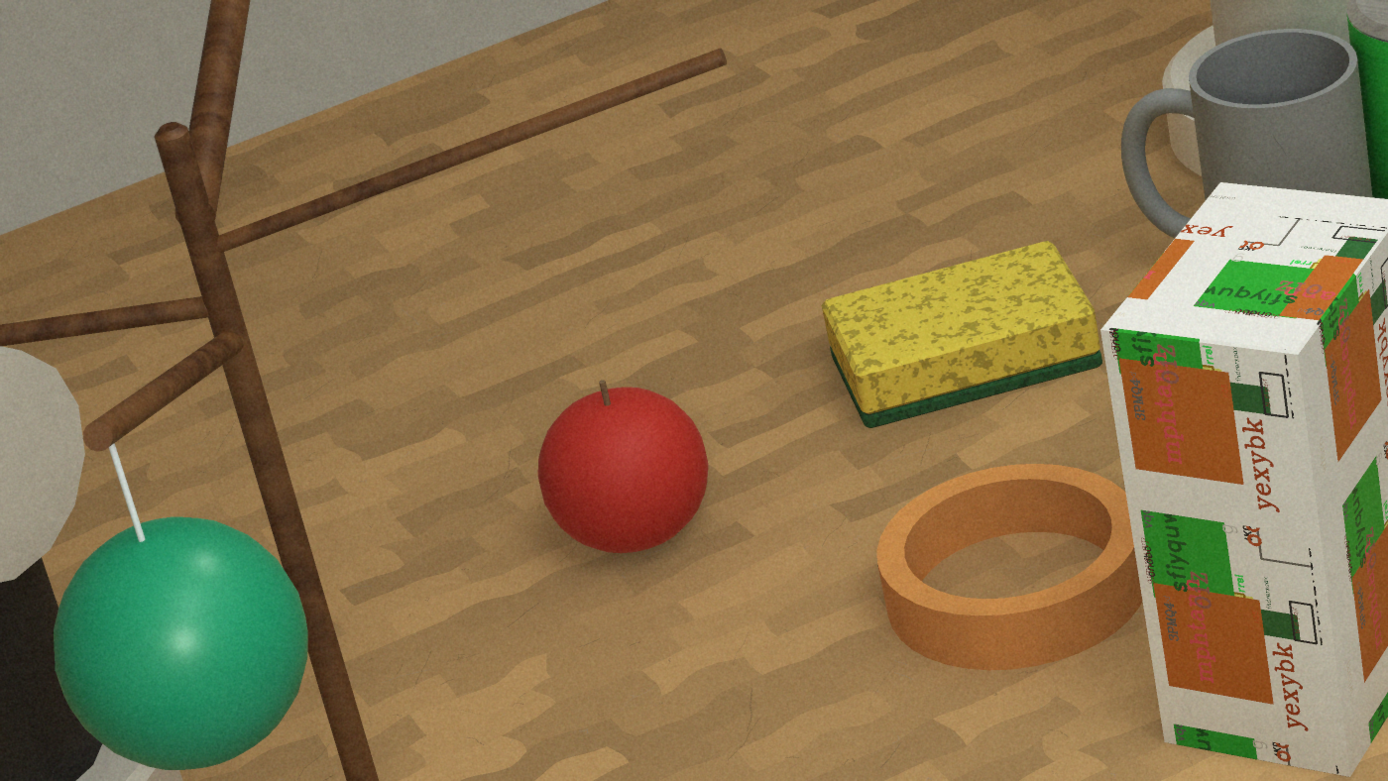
the sponge at (961, 334) range from camera:
1.47 metres.
nearer the camera, the box at (1262, 473) or point (1153, 219):
The box at (1262, 473).
sensor-to-ball at (180, 643) distance:
0.95 metres.
point (1334, 593) depth from viewpoint:
1.20 metres.
